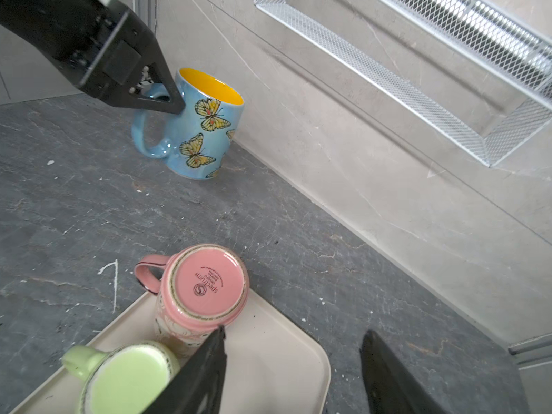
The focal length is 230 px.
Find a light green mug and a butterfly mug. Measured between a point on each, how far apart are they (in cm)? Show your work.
Light green mug: pixel (127, 375), depth ~ 17.9 cm
Butterfly mug: pixel (198, 134), depth ~ 28.8 cm
Difference in the image plane ~ 20.6 cm
Depth difference = 28.8 - 17.9 = 10.9 cm
Total distance = sqrt(difference in the image plane**2 + depth difference**2) = sqrt(20.6**2 + 10.9**2) = 23.3 cm
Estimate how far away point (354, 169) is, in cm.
54.2
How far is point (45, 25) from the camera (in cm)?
15.1
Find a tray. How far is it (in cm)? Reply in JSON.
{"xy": [278, 365], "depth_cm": 32.2}
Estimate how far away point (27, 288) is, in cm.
26.5
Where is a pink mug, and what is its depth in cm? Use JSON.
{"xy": [200, 289], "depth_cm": 22.9}
